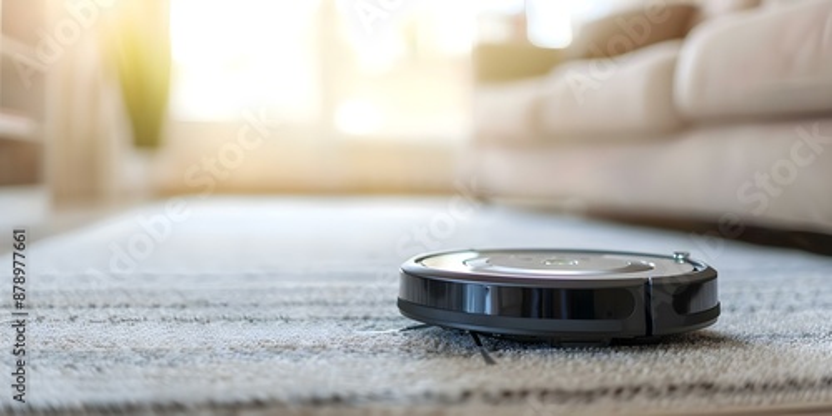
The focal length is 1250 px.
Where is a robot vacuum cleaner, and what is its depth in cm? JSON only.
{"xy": [561, 295], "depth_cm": 137.9}
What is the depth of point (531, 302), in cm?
138.4
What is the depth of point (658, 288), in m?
1.401
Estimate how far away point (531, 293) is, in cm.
138.4
